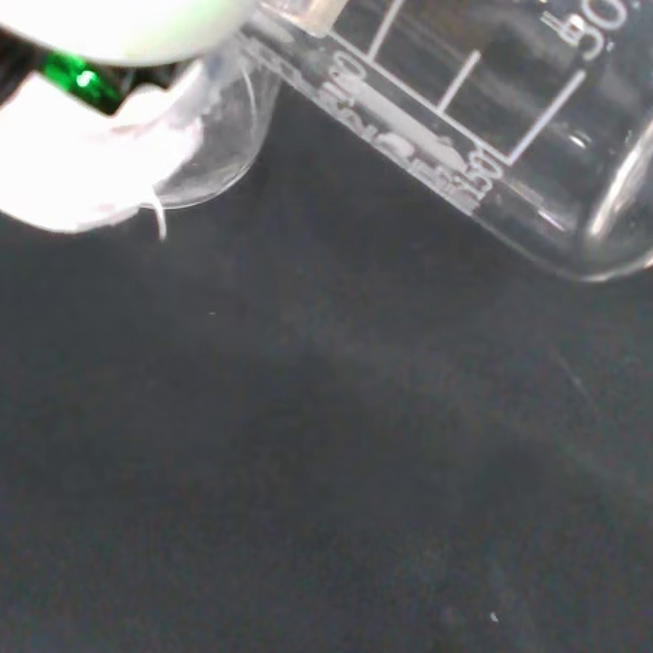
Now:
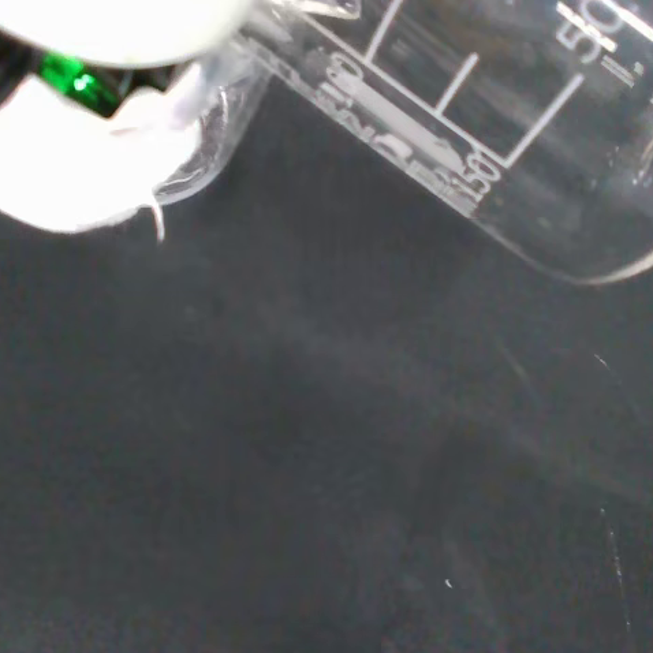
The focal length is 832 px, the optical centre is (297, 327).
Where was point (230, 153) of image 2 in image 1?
[251, 156]
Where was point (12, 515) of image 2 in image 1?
[19, 528]
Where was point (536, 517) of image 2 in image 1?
[595, 545]
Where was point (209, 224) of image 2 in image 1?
[231, 228]
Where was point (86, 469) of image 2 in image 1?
[97, 481]
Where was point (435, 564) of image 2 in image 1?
[477, 595]
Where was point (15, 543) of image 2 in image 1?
[21, 557]
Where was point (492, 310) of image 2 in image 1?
[543, 316]
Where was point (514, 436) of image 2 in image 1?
[569, 454]
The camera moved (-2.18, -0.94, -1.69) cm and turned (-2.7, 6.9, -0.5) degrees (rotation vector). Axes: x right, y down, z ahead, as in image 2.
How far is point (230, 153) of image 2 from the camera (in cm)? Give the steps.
Match in image 1: (251, 156)
Lens distortion: small
Corrected for the turn = (251, 156) rotated by (2.7, -6.9, 0.5) degrees = (150, 111)
Shift in x = 150 - 230 = -80 px
Pixels from centre = 150 - 297 = -147 px
Depth = (focal length * move right - pixels from centre * move ahead) / shift = (832 * (-2.18) - (-147) * (-1.69)) / (-80) = (-1813.76 - 248.43) / (-80) = -2062.19 / (-80) = 25.8 cm
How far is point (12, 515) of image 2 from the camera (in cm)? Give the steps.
Match in image 1: (19, 528)
Lens distortion: small
Corrected for the turn = (19, 528) rotated by (2.7, -6.9, 0.5) degrees = (-96, 493)
Shift in x = -96 - 12 = -108 px
Pixels from centre = -96 - 297 = -393 px
Depth = (focal length * move right - pixels from centre * move ahead) / shift = (832 * (-2.18) - (-393) * (-1.69)) / (-108) = (-1813.76 - 664.17) / (-108) = -2477.93 / (-108) = 22.9 cm
